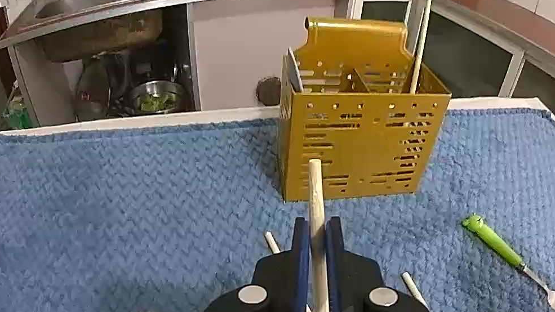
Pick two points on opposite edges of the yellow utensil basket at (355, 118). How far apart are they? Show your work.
True size ≈ 18.4 cm
Edges: (362, 196), (367, 21)
Apparent size = √((367 − 362)² + (196 − 21)²) = 175 px
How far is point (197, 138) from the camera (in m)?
0.418
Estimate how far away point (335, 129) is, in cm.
30.9
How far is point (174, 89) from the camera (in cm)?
126.5
